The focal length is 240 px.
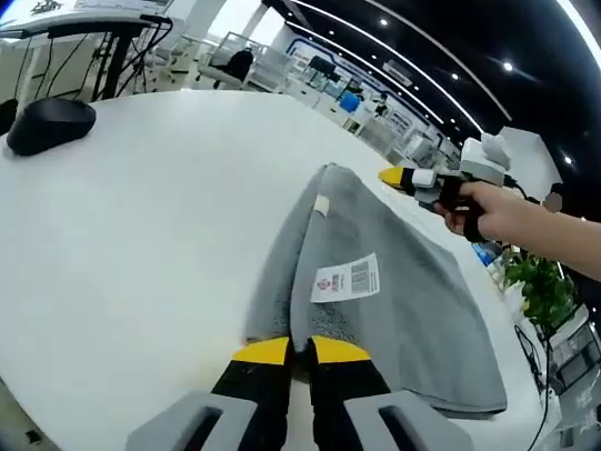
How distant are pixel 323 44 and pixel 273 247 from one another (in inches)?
284.14

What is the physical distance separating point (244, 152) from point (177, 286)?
0.21 metres

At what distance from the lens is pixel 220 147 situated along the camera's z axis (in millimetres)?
259

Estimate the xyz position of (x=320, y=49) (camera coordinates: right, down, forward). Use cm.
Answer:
(51.1, -503.7, 532.9)

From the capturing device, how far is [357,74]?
5.40 m

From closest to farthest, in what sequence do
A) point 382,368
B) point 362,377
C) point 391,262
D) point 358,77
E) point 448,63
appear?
point 362,377 < point 382,368 < point 391,262 < point 448,63 < point 358,77

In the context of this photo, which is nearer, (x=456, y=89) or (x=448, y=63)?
(x=448, y=63)

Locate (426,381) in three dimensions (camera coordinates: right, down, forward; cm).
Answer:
(10.2, 12.9, 14.2)

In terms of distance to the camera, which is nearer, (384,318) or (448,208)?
(384,318)

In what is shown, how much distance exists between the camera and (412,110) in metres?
5.41

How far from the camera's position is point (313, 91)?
245.3cm

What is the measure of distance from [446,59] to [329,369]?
492.0 centimetres

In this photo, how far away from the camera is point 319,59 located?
4.84 m

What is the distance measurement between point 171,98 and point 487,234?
48.2cm

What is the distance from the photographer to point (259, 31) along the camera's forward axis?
4559 mm

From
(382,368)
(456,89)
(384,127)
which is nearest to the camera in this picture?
(382,368)

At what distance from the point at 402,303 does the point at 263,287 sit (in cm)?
13.6

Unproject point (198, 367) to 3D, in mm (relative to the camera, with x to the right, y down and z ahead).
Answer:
(-50, 67, 90)

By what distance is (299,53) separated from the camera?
546.4 cm

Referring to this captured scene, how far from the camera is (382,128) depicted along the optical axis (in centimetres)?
254.8

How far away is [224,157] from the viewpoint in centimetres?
24.7

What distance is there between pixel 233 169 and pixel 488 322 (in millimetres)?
546

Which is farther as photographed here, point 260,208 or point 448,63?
point 448,63
